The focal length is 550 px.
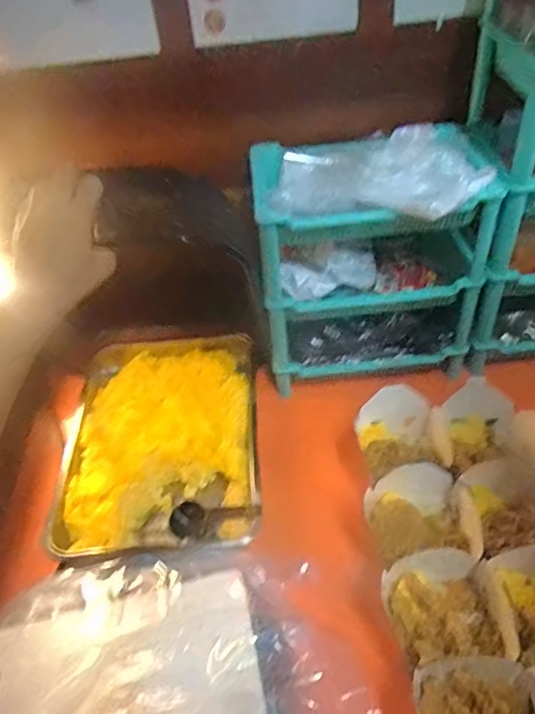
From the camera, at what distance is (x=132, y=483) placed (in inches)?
30.60

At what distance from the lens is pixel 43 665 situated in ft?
1.844

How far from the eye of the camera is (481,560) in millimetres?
609

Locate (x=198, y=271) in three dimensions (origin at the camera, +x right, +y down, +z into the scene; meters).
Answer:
(-0.129, -0.159, 1.037)

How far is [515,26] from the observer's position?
64.9cm

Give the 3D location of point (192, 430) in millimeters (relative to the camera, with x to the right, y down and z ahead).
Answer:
(-110, 109, 818)

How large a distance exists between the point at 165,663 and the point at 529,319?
28.33 inches

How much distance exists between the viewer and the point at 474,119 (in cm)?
78.1

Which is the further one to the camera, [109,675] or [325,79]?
[325,79]

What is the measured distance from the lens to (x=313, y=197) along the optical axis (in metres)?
0.670

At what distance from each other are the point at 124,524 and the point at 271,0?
699mm

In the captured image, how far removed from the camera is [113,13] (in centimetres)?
71.8

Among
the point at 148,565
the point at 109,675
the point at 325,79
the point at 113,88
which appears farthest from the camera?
the point at 113,88

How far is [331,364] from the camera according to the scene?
889mm

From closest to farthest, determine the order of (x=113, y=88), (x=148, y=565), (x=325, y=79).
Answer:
1. (x=148, y=565)
2. (x=325, y=79)
3. (x=113, y=88)

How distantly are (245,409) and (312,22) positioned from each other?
53.0 centimetres

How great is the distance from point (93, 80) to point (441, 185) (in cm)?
52.6

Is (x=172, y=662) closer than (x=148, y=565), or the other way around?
(x=172, y=662)

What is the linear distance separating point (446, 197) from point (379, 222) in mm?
82

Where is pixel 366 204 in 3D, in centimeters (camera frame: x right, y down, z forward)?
(12.1, -18.8, 68.2)

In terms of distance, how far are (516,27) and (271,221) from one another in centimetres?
36.2

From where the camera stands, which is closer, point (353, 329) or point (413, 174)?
point (413, 174)

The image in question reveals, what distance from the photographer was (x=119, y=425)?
2.743ft
